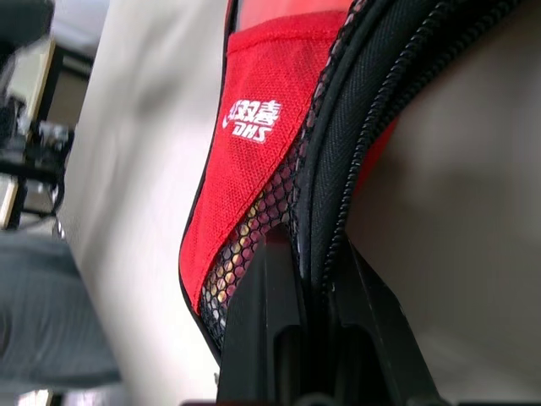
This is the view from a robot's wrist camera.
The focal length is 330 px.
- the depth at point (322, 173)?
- 7.0 cm
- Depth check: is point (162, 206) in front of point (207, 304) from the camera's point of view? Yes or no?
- no
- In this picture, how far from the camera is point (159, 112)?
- 27.1 cm
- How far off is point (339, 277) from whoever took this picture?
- 6.9 cm
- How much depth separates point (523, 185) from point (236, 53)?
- 6.8 cm
